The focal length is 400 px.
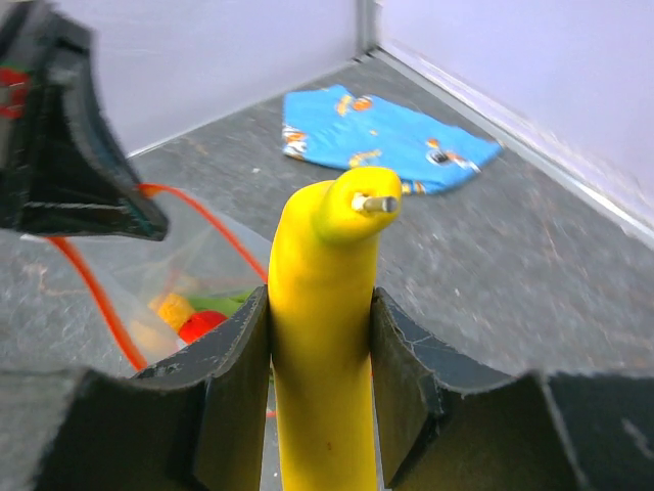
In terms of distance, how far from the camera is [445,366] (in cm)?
7.7

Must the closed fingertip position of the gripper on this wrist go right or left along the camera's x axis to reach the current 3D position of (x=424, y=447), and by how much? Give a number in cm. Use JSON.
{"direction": "right", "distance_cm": 1.9}

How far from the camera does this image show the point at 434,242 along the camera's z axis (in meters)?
0.49

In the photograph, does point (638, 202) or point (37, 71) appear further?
point (638, 202)

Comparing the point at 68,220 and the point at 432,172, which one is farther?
the point at 432,172

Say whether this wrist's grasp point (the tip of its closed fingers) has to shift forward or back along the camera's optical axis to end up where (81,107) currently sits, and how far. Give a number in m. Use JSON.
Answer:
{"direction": "forward", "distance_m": 0.022}

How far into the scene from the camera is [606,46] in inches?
17.76

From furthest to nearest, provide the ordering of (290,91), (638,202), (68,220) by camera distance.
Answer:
(290,91) → (638,202) → (68,220)

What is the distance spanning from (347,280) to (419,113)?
1.921 feet

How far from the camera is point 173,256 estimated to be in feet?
1.67

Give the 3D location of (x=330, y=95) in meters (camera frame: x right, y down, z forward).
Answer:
(0.006, -0.258, 0.681)

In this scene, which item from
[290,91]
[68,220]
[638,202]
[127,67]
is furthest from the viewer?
[290,91]

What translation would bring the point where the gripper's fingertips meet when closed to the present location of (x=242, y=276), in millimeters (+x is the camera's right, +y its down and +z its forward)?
(-99, 19, 331)

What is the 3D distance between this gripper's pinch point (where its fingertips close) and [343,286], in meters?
0.04

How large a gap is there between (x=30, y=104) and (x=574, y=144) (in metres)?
0.60

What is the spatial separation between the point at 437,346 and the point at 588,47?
538mm

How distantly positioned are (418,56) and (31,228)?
2.275ft

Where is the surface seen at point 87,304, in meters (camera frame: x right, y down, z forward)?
(-0.287, 0.069, 0.474)

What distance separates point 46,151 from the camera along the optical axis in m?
0.18

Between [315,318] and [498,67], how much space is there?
609 millimetres

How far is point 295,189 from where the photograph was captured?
1.841 ft

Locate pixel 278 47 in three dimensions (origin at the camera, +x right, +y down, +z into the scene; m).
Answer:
(-0.089, -0.365, 0.727)

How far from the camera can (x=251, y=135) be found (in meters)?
0.64

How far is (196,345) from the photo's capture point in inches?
3.59

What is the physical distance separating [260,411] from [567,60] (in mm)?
574

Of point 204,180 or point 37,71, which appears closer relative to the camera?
point 37,71

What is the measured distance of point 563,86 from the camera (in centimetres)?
51.6
